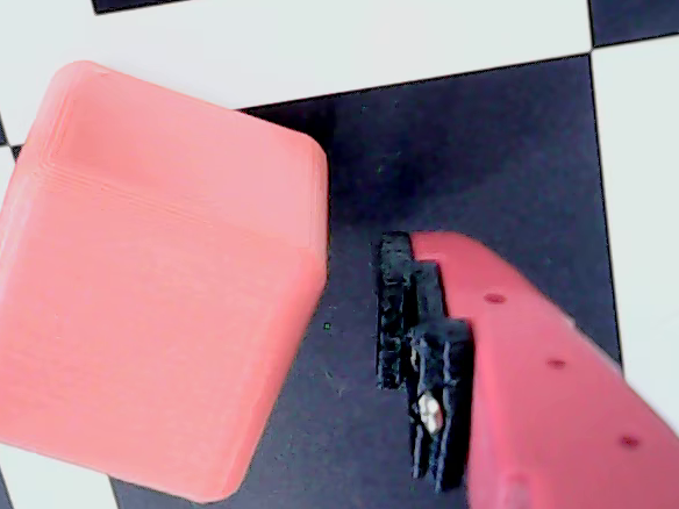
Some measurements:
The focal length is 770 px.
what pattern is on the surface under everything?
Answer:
black and white checkerboard
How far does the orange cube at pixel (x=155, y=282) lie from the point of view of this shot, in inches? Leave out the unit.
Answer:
4.2
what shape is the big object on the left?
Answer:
a cube with rounded edges
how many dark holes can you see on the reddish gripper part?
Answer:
three
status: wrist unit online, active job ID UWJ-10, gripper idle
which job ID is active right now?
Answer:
The active job ID is UWJ-10.
